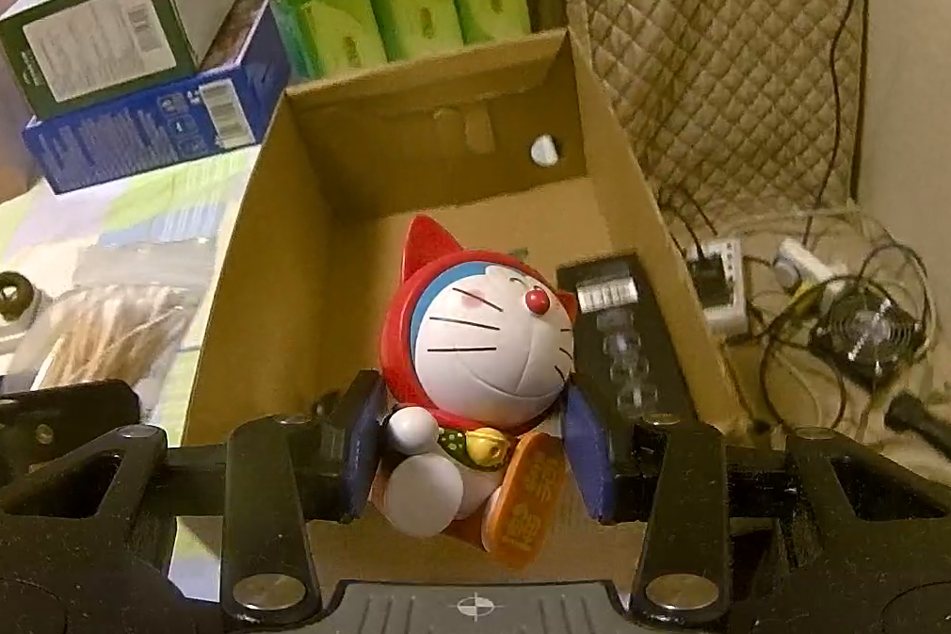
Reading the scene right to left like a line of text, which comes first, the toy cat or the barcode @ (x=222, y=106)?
the toy cat
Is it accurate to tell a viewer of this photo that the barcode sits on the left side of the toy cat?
yes
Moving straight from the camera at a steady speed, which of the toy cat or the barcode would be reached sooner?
the toy cat
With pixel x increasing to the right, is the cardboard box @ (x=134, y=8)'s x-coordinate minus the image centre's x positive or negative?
negative
